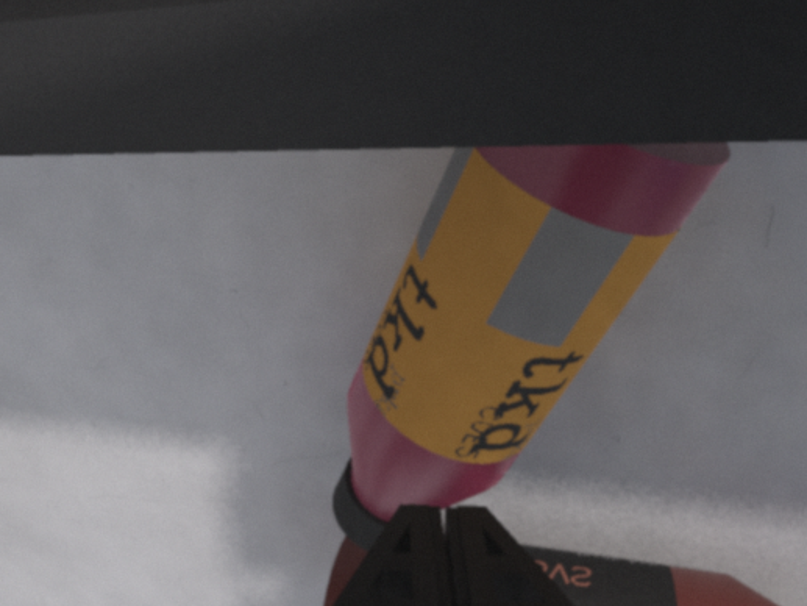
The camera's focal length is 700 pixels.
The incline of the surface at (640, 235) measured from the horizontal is 35°.
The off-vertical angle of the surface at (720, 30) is 90°.
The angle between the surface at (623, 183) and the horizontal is 13°.
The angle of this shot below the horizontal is 54°.
